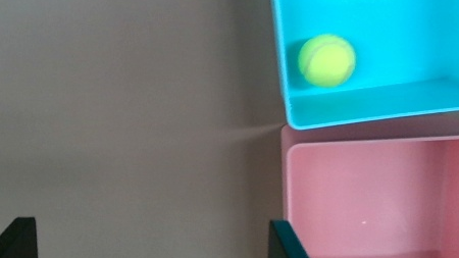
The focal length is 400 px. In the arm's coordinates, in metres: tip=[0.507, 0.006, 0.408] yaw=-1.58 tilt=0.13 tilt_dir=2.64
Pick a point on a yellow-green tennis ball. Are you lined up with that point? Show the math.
Yellow-green tennis ball: pixel (320, 62)
Going straight down, the gripper lands at: (188, 66)
Gap right in the picture ≈ 0.163 m
Gap up in the picture ≈ 0.011 m
Picture right, in the arm's axes = (cos(yaw), sin(yaw)) = (cos(-1.58), sin(-1.58)) = (-0.009, -1.000)
Picture up, in the arm's axes = (-sin(yaw), cos(yaw)) = (1.000, -0.009)
Move = gap right * picture right + gap up * picture up = 0.163 * (-0.009, -1.000) + 0.011 * (1.000, -0.009) = (0.010, -0.163) m
Target = tip + move = (0.507, 0.006) + (0.010, -0.163) = (0.517, -0.157) m
Distance to move = sqrt(0.010^2 + (-0.163)^2) = 0.163 m
Lined up (within 0.02 m)? 0.163 >= 0.02, so no
